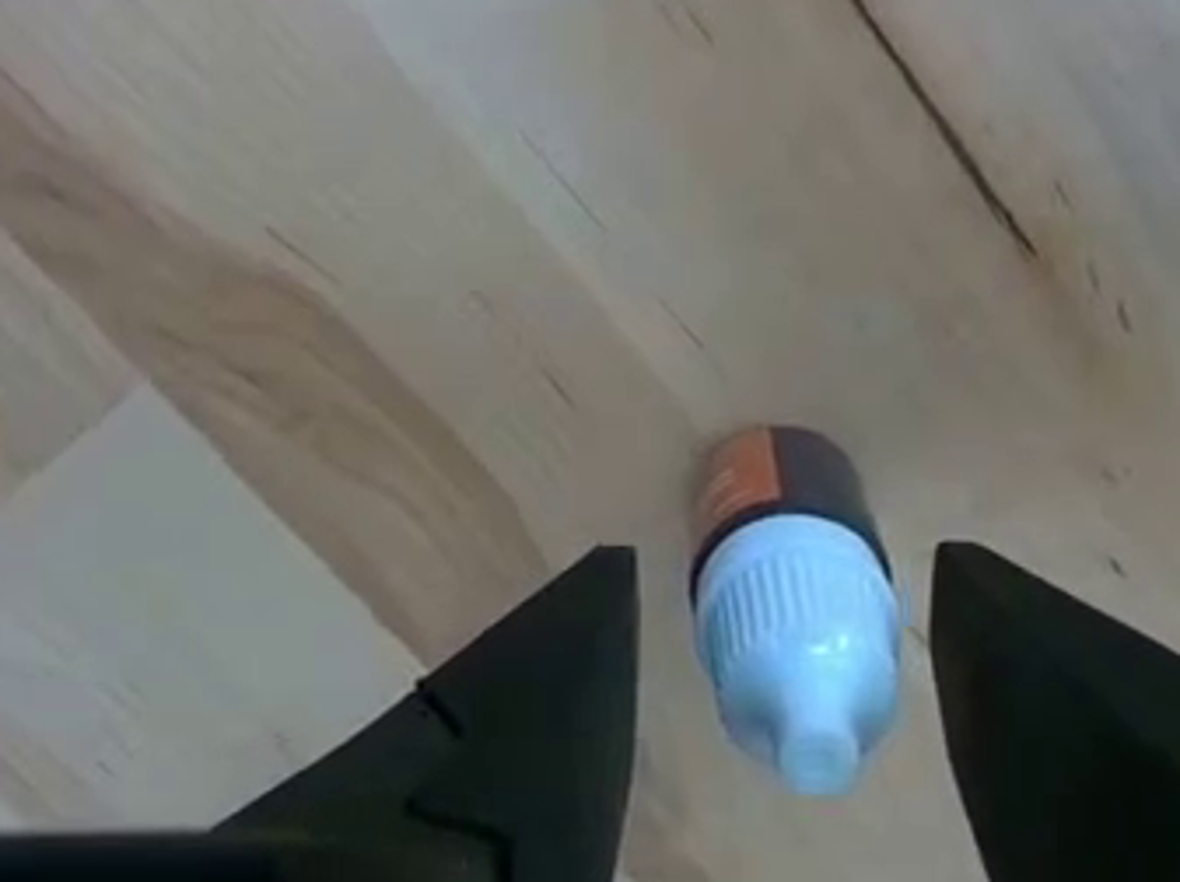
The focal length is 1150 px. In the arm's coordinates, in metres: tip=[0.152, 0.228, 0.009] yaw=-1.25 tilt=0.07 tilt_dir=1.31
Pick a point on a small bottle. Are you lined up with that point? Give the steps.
Small bottle: pixel (796, 610)
Spot straight below the gripper: (813, 608)
Offset right in the picture ≈ -0.003 m
Offset up in the picture ≈ 0.008 m
Picture right, in the arm's axes = (cos(yaw), sin(yaw)) = (cos(-1.25), sin(-1.25)) = (0.315, -0.949)
Picture up, in the arm's axes = (-sin(yaw), cos(yaw)) = (0.949, 0.315)
Move = offset right × picture right + offset up × picture up = -0.003 × (0.315, -0.949) + 0.008 × (0.949, 0.315) = (0.007, 0.005) m
Goal = tip + move = (0.152, 0.228) + (0.007, 0.005) = (0.159, 0.233) m
Length of the move = √(0.007² + 0.005²) = 0.009 m
Lined up (within 0.02 m)? 0.009 < 0.02, so yes
